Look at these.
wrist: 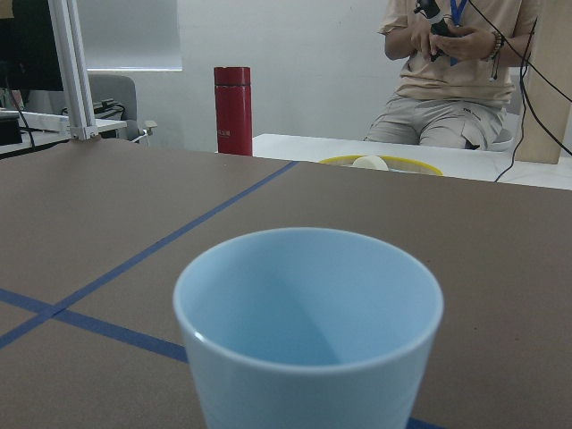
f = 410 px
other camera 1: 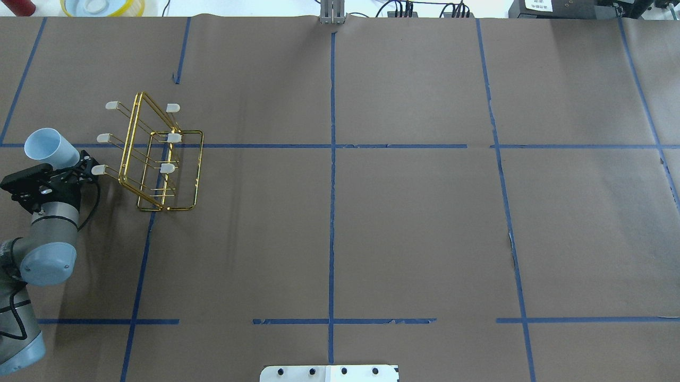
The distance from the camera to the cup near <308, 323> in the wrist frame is 6.5 inches.
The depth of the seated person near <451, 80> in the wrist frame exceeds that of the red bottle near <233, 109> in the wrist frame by 23.5 inches.
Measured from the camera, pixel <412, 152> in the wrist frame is 43.9 inches away.
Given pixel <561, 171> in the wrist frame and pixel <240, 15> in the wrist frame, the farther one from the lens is pixel <240, 15> in the wrist frame.
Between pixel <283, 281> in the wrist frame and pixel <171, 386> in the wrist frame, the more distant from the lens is pixel <171, 386> in the wrist frame.
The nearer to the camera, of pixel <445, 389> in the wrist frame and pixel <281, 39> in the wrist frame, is pixel <445, 389> in the wrist frame.
